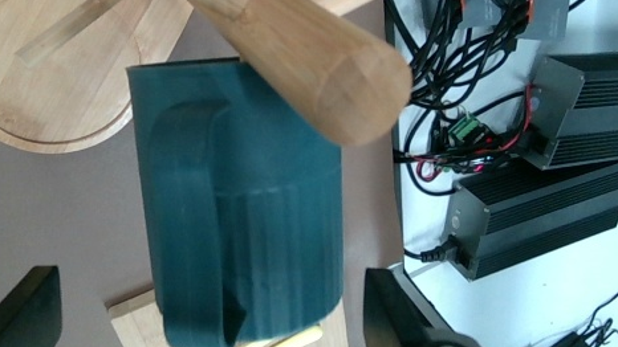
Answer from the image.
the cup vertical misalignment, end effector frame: up: 3.9 centimetres
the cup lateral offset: right: 0.8 centimetres
